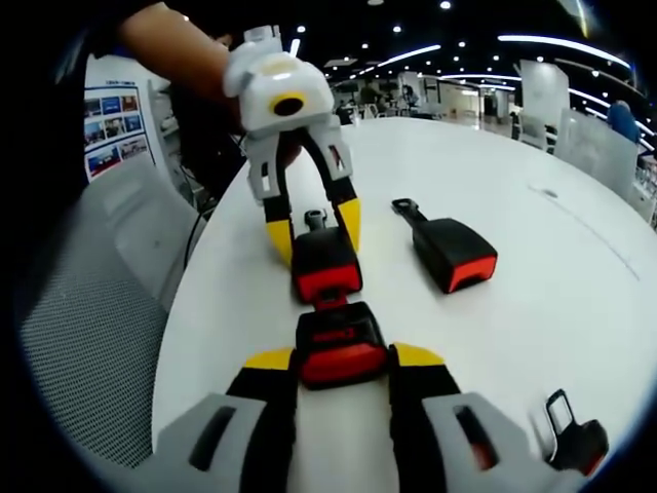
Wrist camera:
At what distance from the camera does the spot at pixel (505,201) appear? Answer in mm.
242
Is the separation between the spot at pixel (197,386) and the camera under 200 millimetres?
yes
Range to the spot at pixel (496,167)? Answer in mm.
355
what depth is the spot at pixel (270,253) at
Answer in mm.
226
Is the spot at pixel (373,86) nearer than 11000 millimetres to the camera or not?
yes
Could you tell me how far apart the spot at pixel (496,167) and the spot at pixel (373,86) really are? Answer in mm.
6157
